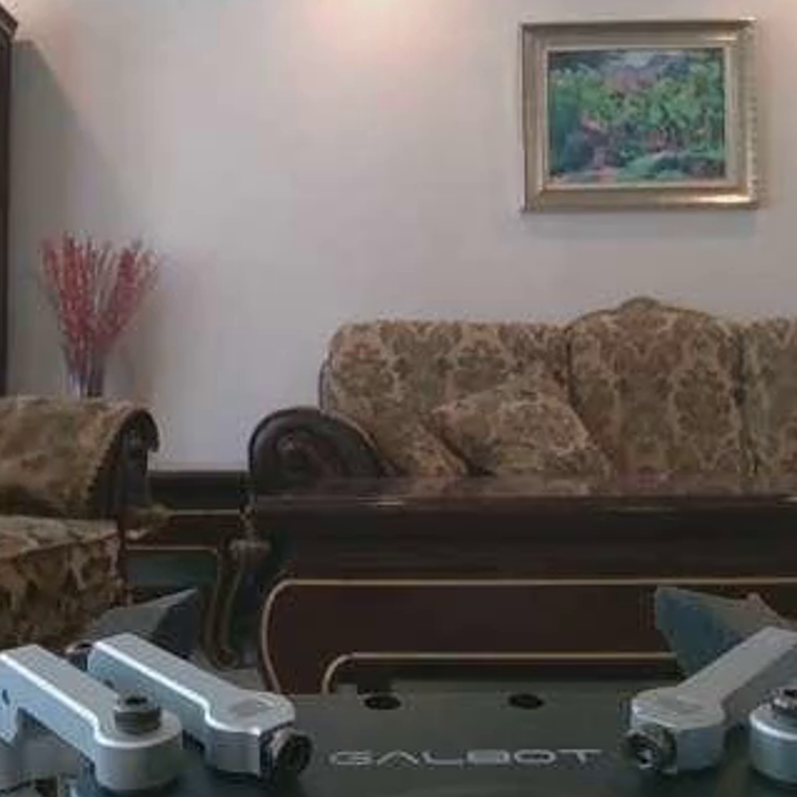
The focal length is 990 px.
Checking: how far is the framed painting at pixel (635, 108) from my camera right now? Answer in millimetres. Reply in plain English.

Measured from the camera, the framed painting at pixel (635, 108) is 3332 mm away.

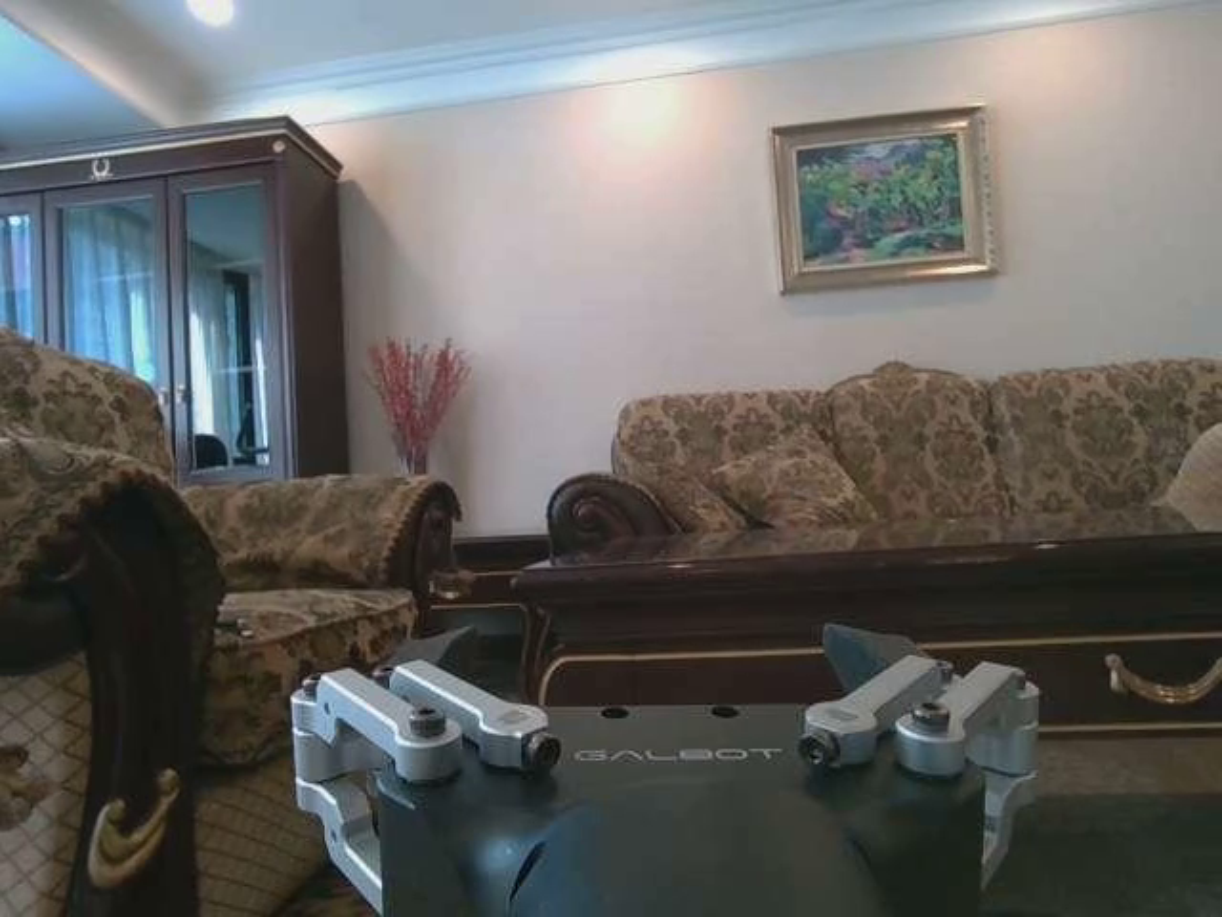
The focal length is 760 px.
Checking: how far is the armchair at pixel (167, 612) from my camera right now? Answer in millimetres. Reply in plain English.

Measured from the camera, the armchair at pixel (167, 612) is 826 mm away.

